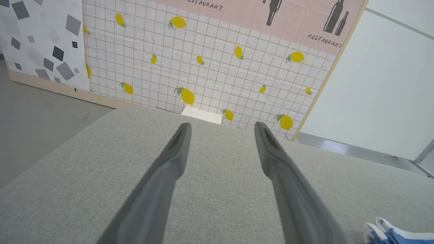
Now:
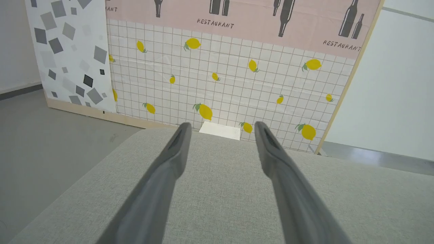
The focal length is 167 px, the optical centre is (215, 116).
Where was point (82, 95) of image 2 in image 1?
[50, 69]
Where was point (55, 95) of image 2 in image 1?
[19, 67]
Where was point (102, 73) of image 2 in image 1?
[75, 46]
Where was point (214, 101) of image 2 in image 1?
[197, 85]
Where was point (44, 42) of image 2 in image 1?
[7, 5]
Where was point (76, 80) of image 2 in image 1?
[44, 51]
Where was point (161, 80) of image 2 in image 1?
[141, 59]
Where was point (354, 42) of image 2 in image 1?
[336, 39]
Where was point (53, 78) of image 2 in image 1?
[17, 47]
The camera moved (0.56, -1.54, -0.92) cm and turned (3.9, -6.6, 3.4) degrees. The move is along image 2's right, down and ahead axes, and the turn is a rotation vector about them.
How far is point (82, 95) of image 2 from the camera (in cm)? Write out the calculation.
Same point in image 1: (50, 69)
Lens distortion: too large to triangulate
Depth by eye ≈ 104.8 cm
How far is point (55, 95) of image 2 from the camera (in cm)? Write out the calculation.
Same point in image 1: (19, 67)
Lens distortion: too large to triangulate
Depth by eye ≈ 109.3 cm
